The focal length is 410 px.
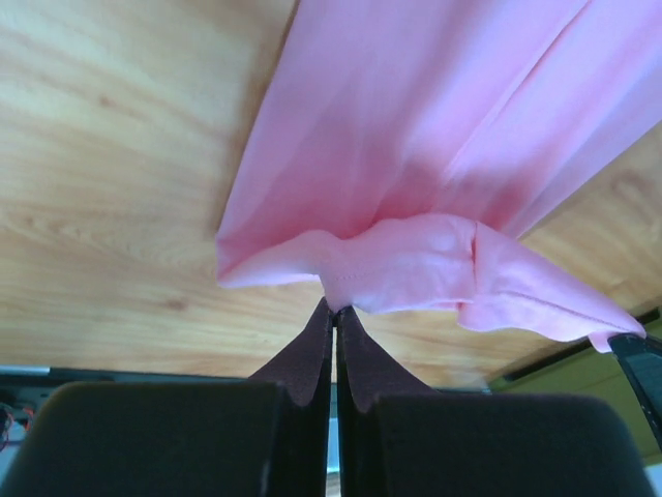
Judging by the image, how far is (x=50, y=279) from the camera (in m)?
0.230

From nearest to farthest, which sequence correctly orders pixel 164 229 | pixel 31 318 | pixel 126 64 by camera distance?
pixel 126 64, pixel 164 229, pixel 31 318

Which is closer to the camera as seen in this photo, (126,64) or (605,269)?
(126,64)

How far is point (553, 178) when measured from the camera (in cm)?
24.6

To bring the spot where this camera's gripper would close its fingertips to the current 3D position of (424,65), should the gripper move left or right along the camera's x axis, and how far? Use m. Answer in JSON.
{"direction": "right", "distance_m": 0.038}

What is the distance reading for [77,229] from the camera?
0.204 m

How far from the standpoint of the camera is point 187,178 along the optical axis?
0.194 m

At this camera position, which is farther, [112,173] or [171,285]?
[171,285]

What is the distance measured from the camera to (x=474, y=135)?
20.9 cm

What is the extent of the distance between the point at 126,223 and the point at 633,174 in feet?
1.060

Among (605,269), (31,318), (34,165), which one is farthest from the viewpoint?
(605,269)

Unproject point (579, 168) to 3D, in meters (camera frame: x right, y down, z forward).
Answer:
(0.148, -0.051, 0.245)

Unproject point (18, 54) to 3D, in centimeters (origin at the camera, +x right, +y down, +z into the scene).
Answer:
(-10.8, -6.7, 13.5)

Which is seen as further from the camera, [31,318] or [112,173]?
[31,318]

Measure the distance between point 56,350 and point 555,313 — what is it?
1.102 ft

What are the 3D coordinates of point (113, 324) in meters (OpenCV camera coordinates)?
(-0.159, 0.052, 0.283)

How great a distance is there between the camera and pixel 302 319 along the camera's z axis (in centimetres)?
34.1

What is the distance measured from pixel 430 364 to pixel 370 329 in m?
0.181

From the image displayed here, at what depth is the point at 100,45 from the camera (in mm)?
138

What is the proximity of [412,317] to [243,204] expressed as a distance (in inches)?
9.13

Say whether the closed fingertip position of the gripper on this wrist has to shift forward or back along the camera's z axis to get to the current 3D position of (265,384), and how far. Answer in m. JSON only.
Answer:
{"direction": "back", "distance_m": 0.116}

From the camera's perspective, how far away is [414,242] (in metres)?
0.194

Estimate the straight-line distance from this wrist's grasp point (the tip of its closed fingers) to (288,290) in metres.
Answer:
0.153

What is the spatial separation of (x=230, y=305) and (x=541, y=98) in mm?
236

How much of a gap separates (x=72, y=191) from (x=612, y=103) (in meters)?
0.271

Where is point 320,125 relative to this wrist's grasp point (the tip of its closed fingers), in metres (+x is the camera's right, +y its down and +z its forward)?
(-0.007, -0.078, 0.035)

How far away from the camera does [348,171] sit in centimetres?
20.8
